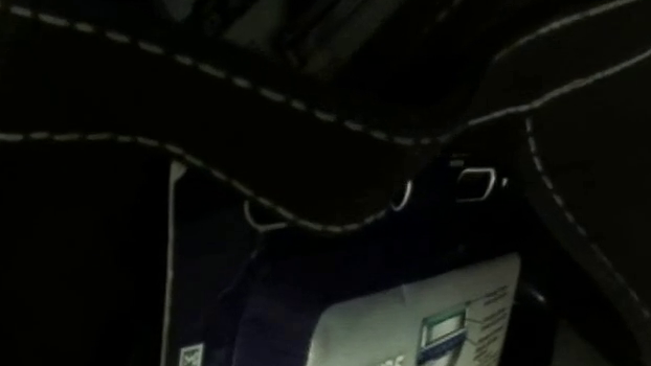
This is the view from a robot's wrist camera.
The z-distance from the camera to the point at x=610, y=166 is 25.5 cm.
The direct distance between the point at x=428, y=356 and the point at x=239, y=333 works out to 7.3 cm.
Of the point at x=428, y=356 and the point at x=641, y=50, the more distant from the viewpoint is the point at x=641, y=50.
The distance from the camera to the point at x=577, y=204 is 23.2 cm.
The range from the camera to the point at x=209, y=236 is 15.8 cm.
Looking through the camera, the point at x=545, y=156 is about 23.2 cm away.
